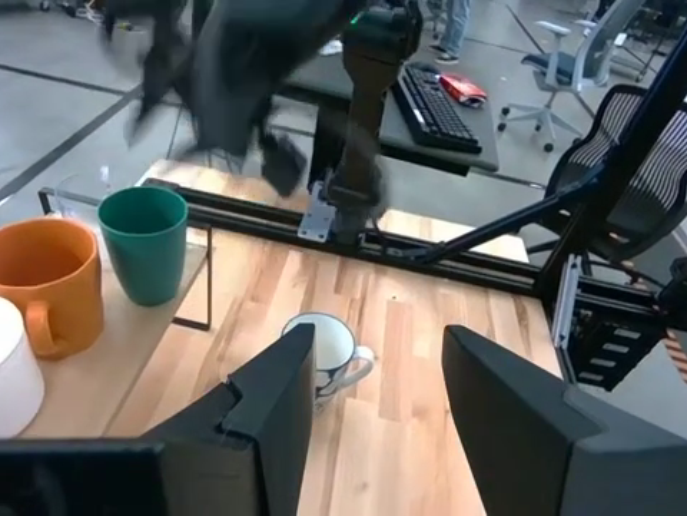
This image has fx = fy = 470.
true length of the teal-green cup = 11.7 centimeters.
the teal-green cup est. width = 6.7 centimeters.
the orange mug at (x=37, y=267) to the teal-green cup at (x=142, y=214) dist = 10.5 centimeters.
